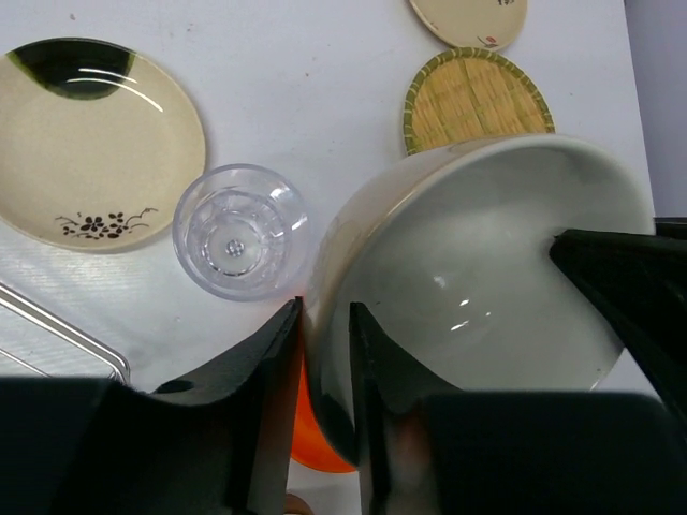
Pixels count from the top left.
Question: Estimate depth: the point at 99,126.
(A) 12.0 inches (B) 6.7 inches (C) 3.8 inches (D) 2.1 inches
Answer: A

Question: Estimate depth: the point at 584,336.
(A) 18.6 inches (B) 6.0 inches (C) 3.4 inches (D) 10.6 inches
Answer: B

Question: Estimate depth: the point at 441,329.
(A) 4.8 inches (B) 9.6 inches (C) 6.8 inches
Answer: C

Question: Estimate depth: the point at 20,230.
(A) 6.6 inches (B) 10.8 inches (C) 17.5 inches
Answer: B

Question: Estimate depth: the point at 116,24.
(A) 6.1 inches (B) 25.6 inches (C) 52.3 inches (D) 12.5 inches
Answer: D

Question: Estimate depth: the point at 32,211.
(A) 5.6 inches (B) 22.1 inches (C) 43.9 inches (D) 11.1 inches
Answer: D

